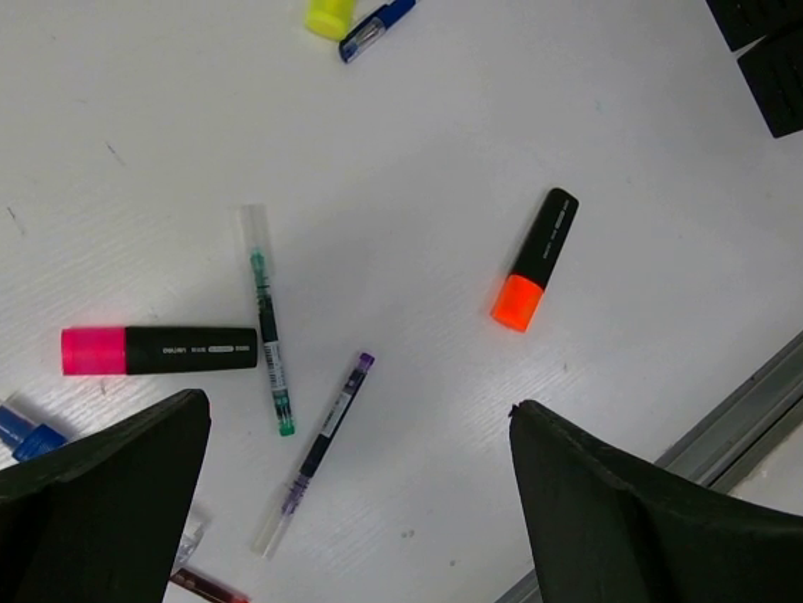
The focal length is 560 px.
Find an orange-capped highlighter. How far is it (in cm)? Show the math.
Pixel: (525, 284)
Opposite edges: (507, 325), (566, 193)
Apparent size = √((566 − 507)² + (325 − 193)²) = 145 px
Actual size ≈ 10.5 cm
Distance from the camera = focal length × actual size / apparent size = 560 × 10.5 / 145 = 40.6 cm
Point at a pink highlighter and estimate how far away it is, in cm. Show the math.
Pixel: (121, 351)
Opposite edges: (61, 352), (257, 347)
Apparent size = √((257 − 61)² + (352 − 347)²) = 196 px
Actual size ≈ 10.4 cm
Distance from the camera = focal length × actual size / apparent size = 560 × 10.4 / 196 = 29.7 cm
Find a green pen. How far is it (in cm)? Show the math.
Pixel: (251, 219)
Opposite edges: (249, 206), (287, 434)
Apparent size = √((287 − 249)² + (434 − 206)²) = 231 px
Actual size ≈ 14.1 cm
Distance from the camera = focal length × actual size / apparent size = 560 × 14.1 / 231 = 34.2 cm
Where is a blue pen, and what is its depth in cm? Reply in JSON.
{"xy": [370, 29], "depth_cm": 35.2}
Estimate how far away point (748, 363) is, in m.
0.46
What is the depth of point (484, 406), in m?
0.39
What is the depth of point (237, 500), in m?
0.34
